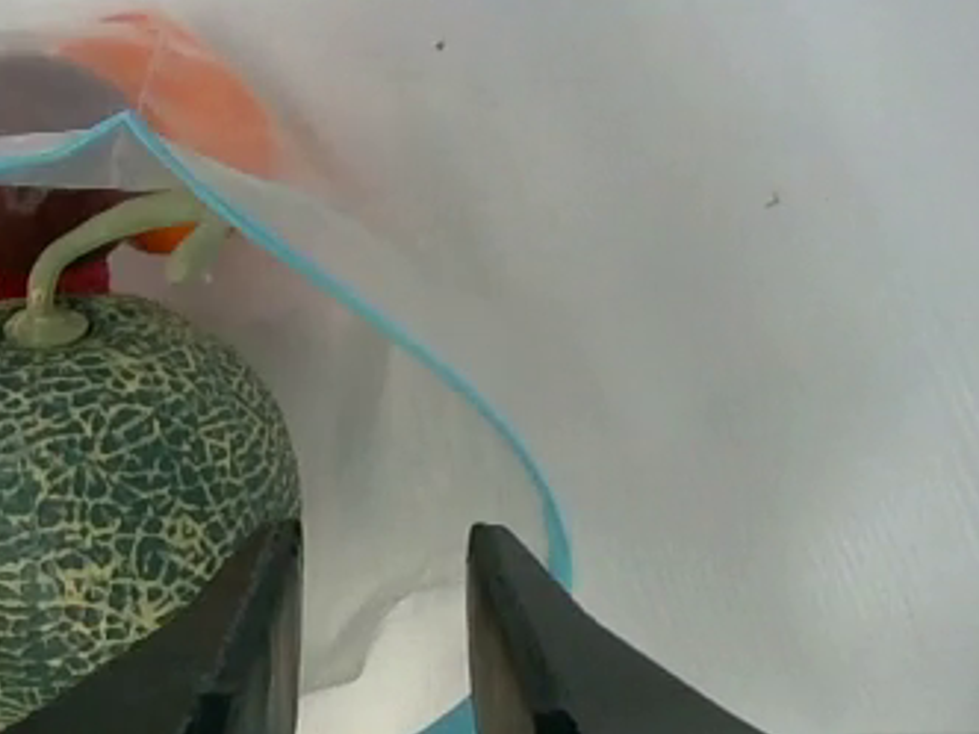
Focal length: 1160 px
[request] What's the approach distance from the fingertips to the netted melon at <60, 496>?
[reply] 6.2 cm
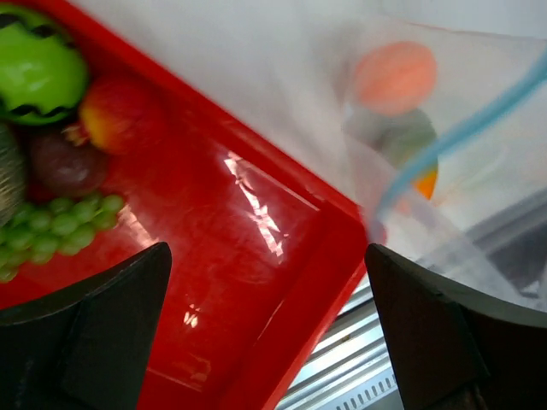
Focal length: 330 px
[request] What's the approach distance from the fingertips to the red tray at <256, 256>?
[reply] 11.6 cm
